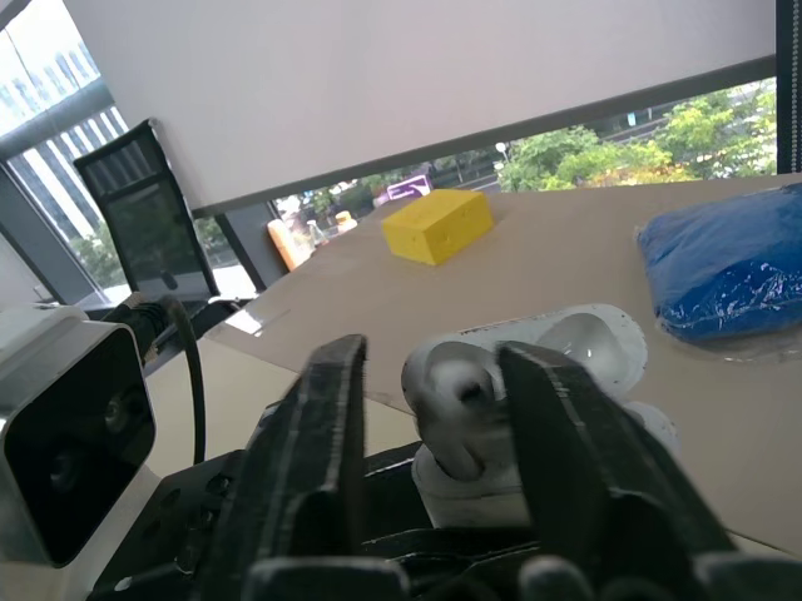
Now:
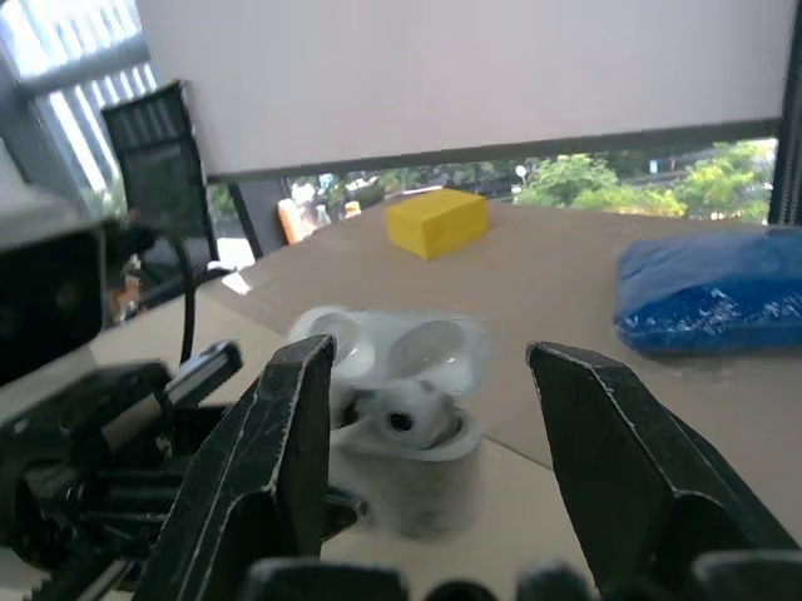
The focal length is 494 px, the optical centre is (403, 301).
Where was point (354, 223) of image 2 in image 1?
[351, 239]
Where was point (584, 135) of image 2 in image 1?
[569, 108]
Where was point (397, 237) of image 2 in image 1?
[400, 248]
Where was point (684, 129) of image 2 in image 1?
[674, 85]
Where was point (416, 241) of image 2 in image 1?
[420, 249]
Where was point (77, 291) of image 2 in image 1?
moved
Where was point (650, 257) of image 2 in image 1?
[678, 234]
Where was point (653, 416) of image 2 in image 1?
on the gripper
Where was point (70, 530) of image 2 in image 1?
out of view
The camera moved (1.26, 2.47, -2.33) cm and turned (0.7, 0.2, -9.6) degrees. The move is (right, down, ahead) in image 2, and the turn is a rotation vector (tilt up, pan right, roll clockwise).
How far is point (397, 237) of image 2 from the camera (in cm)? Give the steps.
Match in image 1: (400, 248)
Lens distortion: small
Without the rotation = (400, 248) rotated by (-0.7, -0.2, 9.6) degrees = (407, 254)
Disparity in y = 254 − 237 = 17 px
Pixels from centre = 254 − 301 = -47 px
Depth = (focal length × move down − pixels from centre × move ahead) ÷ disparity = (494 × 2.47 − (-47) × (-2.33)) ÷ 17 = (1220.18 − 109.51) ÷ 17 = 1110.67 ÷ 17 = 65.3 cm
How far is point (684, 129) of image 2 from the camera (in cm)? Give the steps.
Match in image 1: (674, 85)
Lens distortion: small
Without the rotation = (674, 85) rotated by (-0.7, -0.2, 9.6) degrees = (702, 140)
Disparity in x = 702 − 684 = 18 px
Pixels from centre = 702 − 403 = 299 px
Depth = (focal length × move right − pixels from centre × move ahead) ÷ disparity = (494 × 1.26 − 299 × (-2.33)) ÷ 18 = (622.44 − (-696.67)) ÷ 18 = 1319.11 ÷ 18 = 73.3 cm
